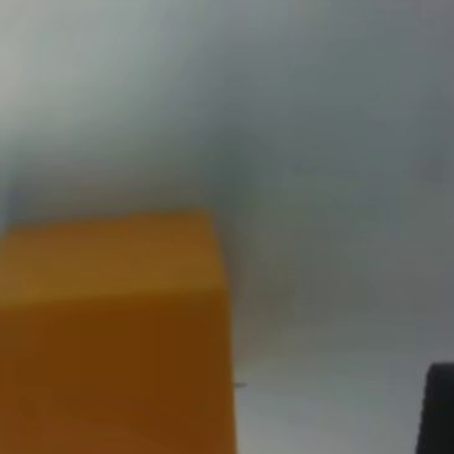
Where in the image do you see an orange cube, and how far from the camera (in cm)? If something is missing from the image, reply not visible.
(107, 354), 11.8 cm
